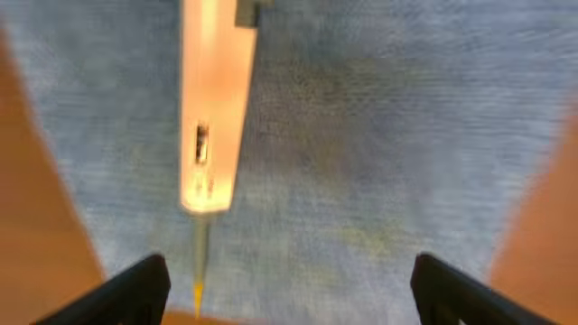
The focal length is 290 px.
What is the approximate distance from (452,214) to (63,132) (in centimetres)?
24.4

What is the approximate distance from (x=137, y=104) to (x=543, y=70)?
203 millimetres

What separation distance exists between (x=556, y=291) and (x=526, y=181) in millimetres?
90

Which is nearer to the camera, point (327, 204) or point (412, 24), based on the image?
point (412, 24)

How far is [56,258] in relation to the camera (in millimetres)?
249

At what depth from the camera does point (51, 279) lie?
10.47 inches

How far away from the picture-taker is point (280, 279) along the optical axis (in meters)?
0.215

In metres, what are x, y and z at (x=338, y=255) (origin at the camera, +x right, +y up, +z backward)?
(0.037, -0.062, -0.196)

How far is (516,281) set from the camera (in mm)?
186

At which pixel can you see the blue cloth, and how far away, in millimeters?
(379, 145), 157 millimeters

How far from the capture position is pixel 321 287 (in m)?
0.212

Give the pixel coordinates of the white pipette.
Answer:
[212,108]

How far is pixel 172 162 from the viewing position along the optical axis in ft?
0.600

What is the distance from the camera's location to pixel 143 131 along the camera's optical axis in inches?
6.92

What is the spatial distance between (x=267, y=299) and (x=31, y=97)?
21.0 cm

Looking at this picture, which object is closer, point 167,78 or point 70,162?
point 167,78

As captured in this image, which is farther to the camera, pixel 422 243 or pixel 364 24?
pixel 422 243

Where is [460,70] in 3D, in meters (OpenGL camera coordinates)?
(0.082, 0.043, -0.134)

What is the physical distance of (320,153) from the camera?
0.540 feet
